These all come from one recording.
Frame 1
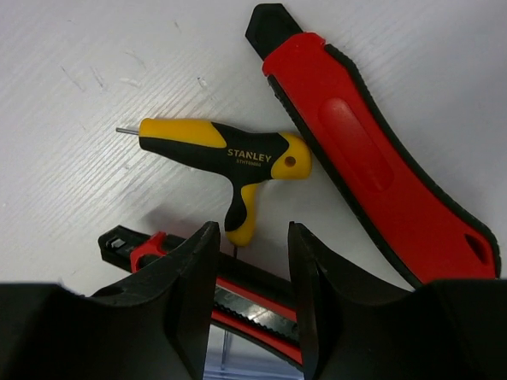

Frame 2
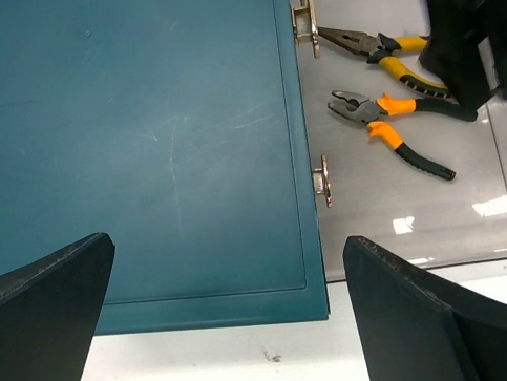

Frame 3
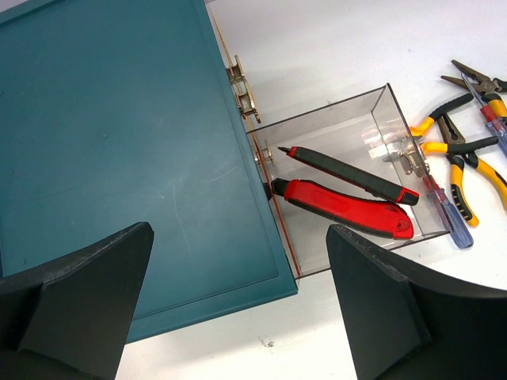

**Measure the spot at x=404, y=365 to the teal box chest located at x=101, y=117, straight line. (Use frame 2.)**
18.8 centimetres

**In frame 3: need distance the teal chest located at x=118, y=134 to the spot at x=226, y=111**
9.3 centimetres

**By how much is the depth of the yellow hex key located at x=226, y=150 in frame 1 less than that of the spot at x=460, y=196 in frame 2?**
25.7 centimetres

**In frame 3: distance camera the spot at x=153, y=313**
22.5 centimetres

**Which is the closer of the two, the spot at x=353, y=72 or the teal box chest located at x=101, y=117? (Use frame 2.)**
the teal box chest located at x=101, y=117

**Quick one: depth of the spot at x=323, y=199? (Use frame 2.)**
42.2 centimetres

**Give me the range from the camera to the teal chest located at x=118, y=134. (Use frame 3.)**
25.7 centimetres

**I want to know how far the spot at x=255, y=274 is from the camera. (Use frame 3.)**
21.6 centimetres

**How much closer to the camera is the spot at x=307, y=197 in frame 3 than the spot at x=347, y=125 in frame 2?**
8.3 centimetres

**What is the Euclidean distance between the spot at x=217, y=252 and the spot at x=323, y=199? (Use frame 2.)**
24.4 centimetres

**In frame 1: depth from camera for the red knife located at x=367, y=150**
12.9 centimetres

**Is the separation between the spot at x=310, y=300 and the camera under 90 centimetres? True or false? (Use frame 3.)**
true

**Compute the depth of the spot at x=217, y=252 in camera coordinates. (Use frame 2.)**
19.5 centimetres

